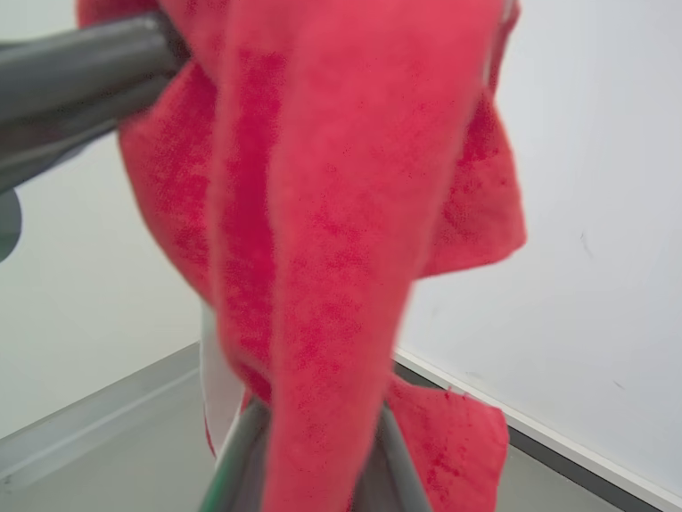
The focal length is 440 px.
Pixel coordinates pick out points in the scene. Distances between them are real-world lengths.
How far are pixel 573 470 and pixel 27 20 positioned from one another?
953mm

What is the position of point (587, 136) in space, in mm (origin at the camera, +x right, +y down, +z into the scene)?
(270, -131, 495)

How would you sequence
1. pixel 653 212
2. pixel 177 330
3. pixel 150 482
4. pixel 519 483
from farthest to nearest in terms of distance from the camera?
pixel 177 330, pixel 519 483, pixel 150 482, pixel 653 212

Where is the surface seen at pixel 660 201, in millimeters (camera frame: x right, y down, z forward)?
(330, -57, 460)

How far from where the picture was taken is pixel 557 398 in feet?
2.084

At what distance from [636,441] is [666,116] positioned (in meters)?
0.411

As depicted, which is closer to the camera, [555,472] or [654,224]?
[654,224]

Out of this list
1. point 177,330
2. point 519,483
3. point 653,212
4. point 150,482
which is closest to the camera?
point 653,212

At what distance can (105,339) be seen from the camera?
65.5cm

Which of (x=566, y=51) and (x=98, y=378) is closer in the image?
(x=566, y=51)

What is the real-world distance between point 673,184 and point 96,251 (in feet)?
2.369

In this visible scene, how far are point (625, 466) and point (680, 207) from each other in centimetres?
37.1

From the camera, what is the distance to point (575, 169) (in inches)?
20.27

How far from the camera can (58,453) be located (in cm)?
61.3

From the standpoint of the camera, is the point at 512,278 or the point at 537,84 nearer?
the point at 537,84

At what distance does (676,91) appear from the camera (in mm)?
422

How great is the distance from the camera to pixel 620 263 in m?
0.510

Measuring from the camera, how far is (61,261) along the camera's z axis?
1.937ft

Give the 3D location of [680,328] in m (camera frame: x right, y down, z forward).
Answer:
(0.379, 0.081, 0.480)

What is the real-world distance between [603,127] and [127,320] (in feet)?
2.305

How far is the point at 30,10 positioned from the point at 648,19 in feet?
2.155

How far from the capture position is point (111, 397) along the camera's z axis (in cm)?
68.1

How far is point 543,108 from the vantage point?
522 mm
